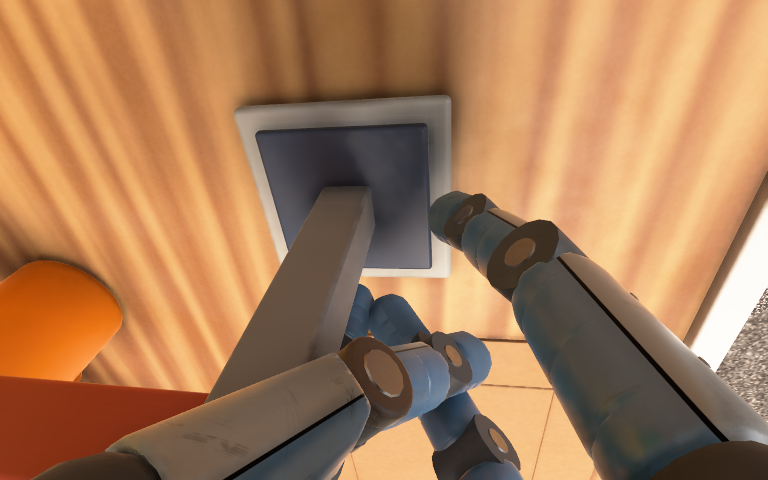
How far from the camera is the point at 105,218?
242mm

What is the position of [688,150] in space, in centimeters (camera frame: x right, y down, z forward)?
(13.2, -3.9, 17.2)

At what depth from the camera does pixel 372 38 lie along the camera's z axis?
16.4 centimetres

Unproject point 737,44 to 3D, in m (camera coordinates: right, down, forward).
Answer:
(0.131, -0.073, 0.148)

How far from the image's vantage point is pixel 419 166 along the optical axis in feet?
0.593

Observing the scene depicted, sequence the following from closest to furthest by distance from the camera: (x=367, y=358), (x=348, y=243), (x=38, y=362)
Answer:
1. (x=367, y=358)
2. (x=348, y=243)
3. (x=38, y=362)

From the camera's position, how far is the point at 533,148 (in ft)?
0.594

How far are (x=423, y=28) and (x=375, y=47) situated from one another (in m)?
0.021

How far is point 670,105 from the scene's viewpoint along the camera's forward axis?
0.534 feet

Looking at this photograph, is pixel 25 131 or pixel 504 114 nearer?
pixel 504 114

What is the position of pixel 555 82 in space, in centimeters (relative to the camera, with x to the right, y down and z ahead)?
(7.1, -6.5, 16.4)

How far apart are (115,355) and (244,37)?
0.291 metres

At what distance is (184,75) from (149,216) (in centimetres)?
9.4

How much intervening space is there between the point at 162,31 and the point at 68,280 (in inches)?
7.17

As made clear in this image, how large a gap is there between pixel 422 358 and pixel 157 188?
0.186 meters

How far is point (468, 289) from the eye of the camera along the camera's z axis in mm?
235

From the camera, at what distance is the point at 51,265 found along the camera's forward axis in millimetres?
263

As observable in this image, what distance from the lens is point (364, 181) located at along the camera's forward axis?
0.621 feet

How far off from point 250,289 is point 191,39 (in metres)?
0.148

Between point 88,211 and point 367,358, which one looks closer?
point 367,358

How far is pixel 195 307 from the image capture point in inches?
11.00

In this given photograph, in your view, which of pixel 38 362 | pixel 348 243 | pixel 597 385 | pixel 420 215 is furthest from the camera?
pixel 38 362

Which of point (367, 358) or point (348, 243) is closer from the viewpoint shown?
point (367, 358)
